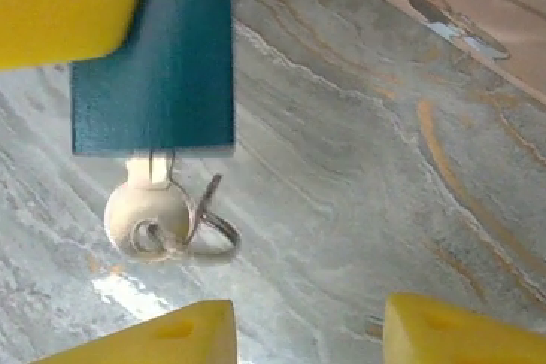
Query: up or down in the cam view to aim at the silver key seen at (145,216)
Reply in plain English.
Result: Needs to go up.
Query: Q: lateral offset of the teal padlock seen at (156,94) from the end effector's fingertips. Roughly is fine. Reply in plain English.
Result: It's 2 cm to the left.
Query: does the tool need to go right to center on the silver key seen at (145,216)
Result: No
